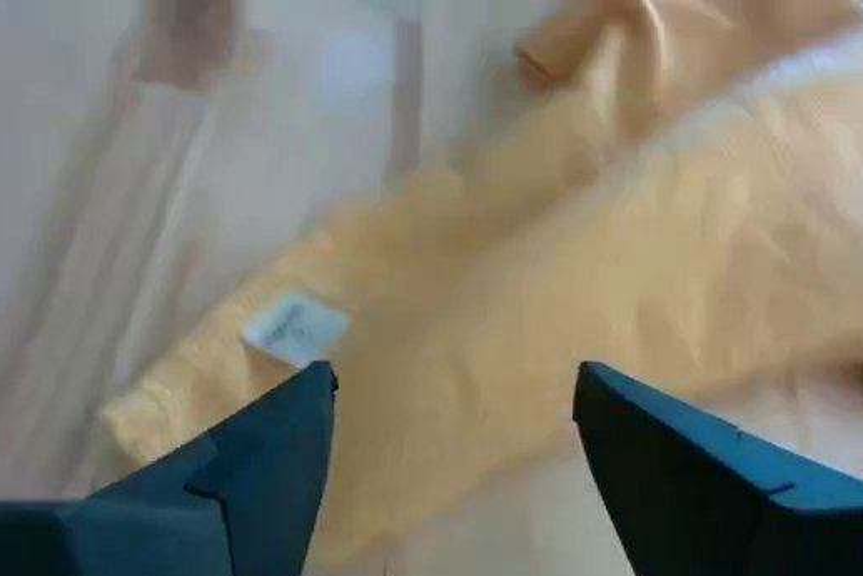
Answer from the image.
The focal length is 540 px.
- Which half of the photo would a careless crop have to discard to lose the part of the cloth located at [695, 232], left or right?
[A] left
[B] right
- B
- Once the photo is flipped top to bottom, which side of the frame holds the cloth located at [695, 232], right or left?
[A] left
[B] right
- B
